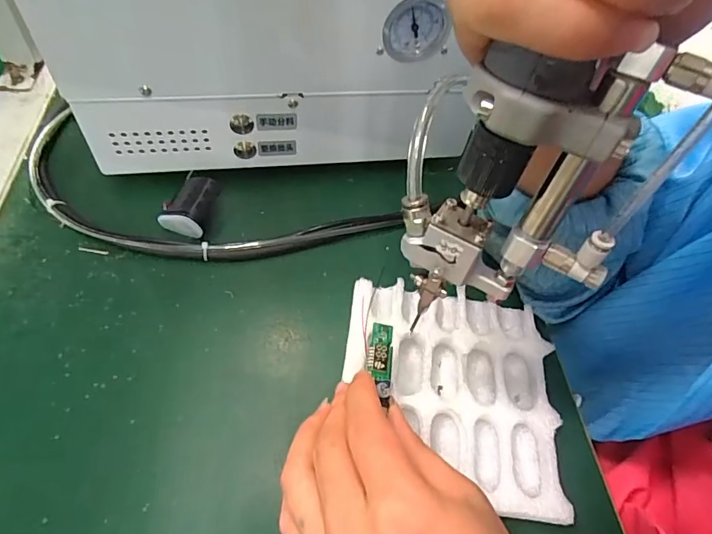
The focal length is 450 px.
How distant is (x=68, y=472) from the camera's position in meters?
0.246

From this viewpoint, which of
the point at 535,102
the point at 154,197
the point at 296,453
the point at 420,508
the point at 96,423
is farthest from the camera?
the point at 154,197

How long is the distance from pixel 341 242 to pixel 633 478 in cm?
24.9

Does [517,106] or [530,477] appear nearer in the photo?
[517,106]

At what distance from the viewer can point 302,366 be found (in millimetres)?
295

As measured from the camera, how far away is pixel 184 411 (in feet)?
0.886

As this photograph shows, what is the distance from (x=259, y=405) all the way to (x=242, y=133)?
0.647 feet

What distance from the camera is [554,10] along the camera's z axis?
4.51 inches

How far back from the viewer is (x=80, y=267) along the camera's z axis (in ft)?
1.042

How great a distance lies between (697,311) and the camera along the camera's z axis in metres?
0.250

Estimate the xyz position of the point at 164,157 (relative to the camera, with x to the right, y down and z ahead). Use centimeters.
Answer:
(-14.8, -8.5, 34.4)

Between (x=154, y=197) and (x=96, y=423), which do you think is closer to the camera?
(x=96, y=423)

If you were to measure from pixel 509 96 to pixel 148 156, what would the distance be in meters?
0.292

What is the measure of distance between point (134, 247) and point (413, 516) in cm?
26.0

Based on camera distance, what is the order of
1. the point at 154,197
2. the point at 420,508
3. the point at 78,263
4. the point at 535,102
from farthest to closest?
the point at 154,197 > the point at 78,263 > the point at 420,508 > the point at 535,102

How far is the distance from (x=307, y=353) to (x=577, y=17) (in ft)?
0.782

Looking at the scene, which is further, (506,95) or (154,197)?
(154,197)

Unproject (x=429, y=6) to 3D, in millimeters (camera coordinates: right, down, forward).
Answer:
(47, -166, 284)

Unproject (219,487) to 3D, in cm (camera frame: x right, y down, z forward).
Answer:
(-7.5, 12.1, 25.2)

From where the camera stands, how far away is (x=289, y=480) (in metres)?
0.213

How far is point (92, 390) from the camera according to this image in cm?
27.2

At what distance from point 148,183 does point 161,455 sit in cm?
21.6

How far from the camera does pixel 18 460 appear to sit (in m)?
0.247
